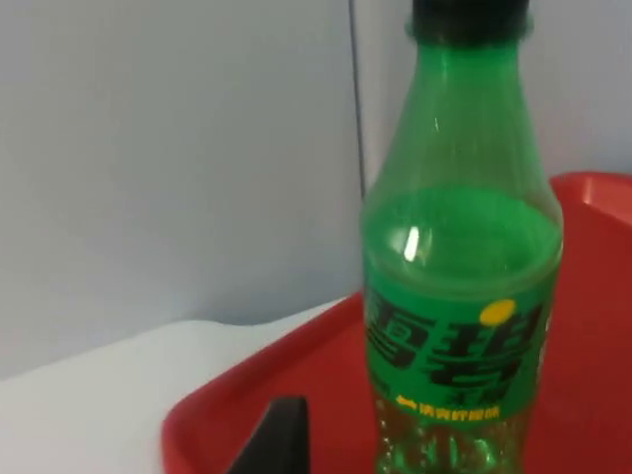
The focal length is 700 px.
Query: At what distance from the camera does the grey partition wall @ (x=151, y=133) appear, in centimeters? Roughly is fine.
Result: 37
Query: At what distance from the camera does point (x=624, y=436) appear, in centimeters? Roughly is fine.
Result: 34
Query: At what distance from the camera does point (x=157, y=274) appear, in centimeters? Roughly is fine.
Result: 42
Query: At what distance from the camera does point (x=450, y=311) appear, in centimeters? Roughly is fine.
Result: 21
Query: At what distance from the camera does point (x=271, y=355) appear, in centimeters? Roughly is fine.
Result: 39
Query: At what distance from the camera does point (x=431, y=435) appear, in centimeters? Roughly is fine.
Result: 25
